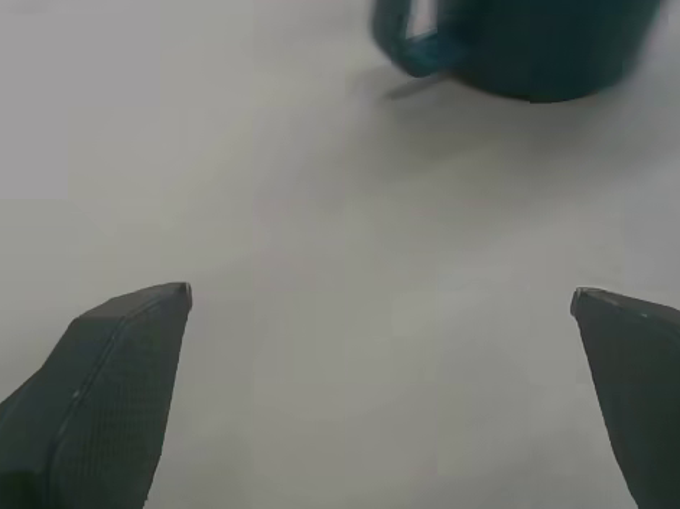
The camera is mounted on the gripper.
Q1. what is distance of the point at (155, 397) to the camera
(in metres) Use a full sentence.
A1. In camera coordinates, the point at (155, 397) has a depth of 0.083 metres.

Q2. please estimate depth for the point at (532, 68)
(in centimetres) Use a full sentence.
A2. From the viewpoint of this photo, the point at (532, 68) is 17.6 centimetres away.

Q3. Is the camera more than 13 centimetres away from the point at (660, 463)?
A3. Nope.

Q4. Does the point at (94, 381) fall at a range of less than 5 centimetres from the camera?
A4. Nope.

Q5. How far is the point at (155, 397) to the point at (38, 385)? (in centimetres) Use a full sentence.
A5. The distance from the point at (155, 397) to the point at (38, 385) is 2.1 centimetres.

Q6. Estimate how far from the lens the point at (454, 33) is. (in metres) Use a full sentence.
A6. Looking through the camera, the point at (454, 33) is about 0.179 metres away.

